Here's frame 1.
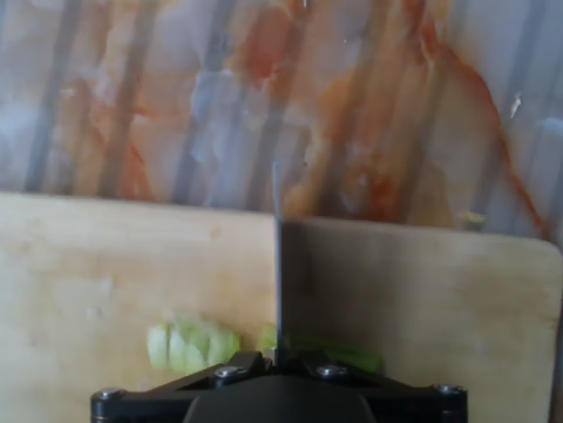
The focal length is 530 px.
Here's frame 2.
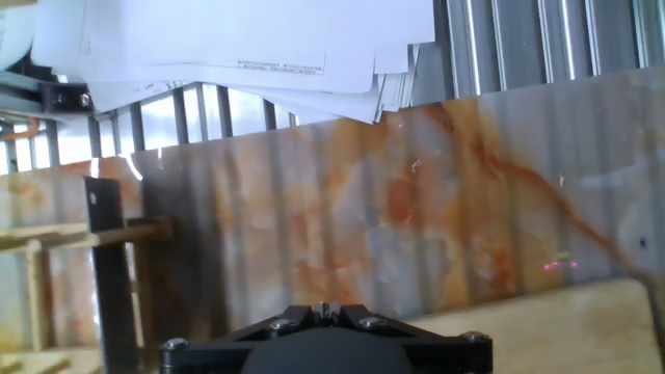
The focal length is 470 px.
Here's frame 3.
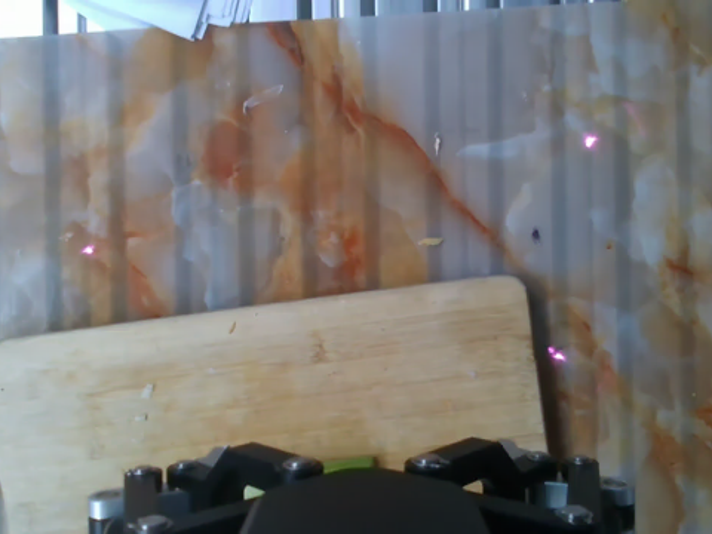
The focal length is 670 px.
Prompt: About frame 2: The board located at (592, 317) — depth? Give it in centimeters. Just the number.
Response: 37.5

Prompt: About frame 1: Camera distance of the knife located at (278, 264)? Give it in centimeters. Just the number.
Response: 26.9

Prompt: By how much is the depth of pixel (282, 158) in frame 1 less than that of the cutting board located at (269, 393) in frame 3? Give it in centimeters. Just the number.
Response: 11.4

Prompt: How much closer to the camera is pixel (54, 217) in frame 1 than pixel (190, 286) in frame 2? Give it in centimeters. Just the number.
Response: 13.8

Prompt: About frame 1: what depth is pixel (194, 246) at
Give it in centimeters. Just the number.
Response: 27.5

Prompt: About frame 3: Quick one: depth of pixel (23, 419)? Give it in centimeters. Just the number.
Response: 40.5

